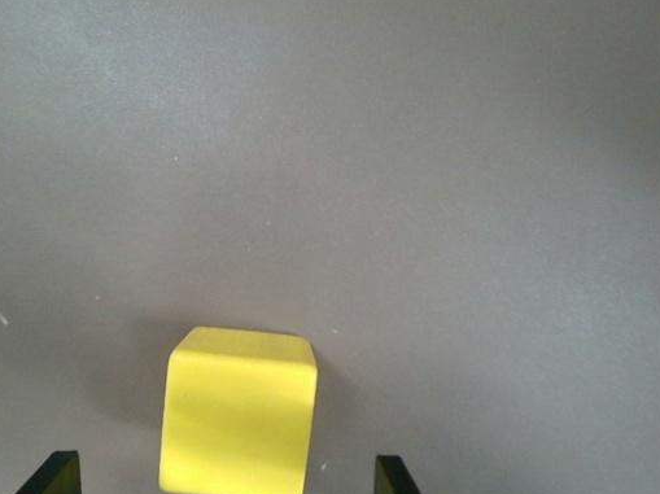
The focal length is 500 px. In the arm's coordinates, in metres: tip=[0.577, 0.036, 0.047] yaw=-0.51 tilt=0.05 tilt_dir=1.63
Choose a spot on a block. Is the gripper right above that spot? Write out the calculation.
Block: pixel (236, 416)
Going straight down, the gripper lands at: (232, 467)
Error right in the picture ≈ 0.002 m
Error up in the picture ≈ 0.018 m
Picture right, in the arm's axes = (cos(yaw), sin(yaw)) = (cos(-0.51), sin(-0.51)) = (0.873, -0.488)
Picture up, in the arm's axes = (-sin(yaw), cos(yaw)) = (0.488, 0.873)
Move = error right · picture right + error up · picture up = 0.002 · (0.873, -0.488) + 0.018 · (0.488, 0.873) = (0.011, 0.015) m
Target = tip + move = (0.577, 0.036) + (0.011, 0.015) = (0.588, 0.051) m
Distance to move = √(0.011² + 0.015²) = 0.019 m
Lined up (within 0.02 m)? 0.019 < 0.02, so yes
